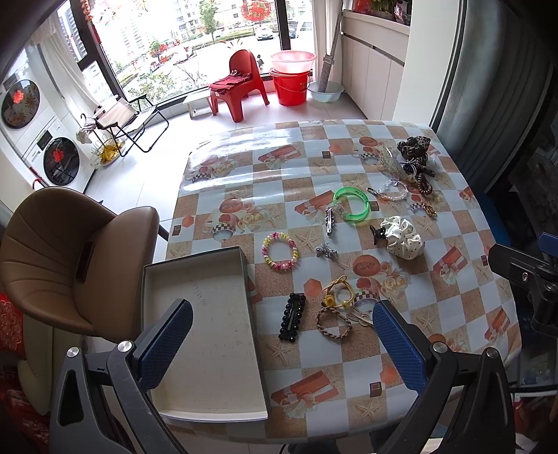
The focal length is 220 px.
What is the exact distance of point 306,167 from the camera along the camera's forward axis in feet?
1.587

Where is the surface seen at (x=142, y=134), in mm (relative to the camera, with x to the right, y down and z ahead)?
(-1497, -1120, 1766)

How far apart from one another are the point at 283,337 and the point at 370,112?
5.046ft

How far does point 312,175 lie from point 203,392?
1.614ft

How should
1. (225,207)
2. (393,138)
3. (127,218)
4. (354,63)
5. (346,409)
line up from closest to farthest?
(346,409) → (225,207) → (393,138) → (127,218) → (354,63)

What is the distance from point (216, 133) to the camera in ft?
5.057

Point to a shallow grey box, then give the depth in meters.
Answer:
(195,279), 0.376 meters

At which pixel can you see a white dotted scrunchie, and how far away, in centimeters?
[404,238], 34.2 centimeters

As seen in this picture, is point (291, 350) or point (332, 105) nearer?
point (291, 350)

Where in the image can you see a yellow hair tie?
[336, 292]

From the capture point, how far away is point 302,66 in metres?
1.262

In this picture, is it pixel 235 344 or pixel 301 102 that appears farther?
pixel 301 102

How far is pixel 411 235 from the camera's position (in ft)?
1.165

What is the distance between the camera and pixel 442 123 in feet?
1.549

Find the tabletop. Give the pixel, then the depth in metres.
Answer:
[436, 335], 0.282 metres

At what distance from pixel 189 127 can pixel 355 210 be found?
72.73 inches

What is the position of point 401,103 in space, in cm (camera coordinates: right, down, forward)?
(52.9, -59.3, 69.5)

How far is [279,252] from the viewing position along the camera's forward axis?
0.394m

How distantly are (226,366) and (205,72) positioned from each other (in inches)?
93.33

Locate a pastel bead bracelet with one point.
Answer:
(280, 252)

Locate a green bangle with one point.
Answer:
(351, 204)

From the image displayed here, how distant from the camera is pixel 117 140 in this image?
1.688 metres

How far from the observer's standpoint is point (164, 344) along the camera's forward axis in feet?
0.261
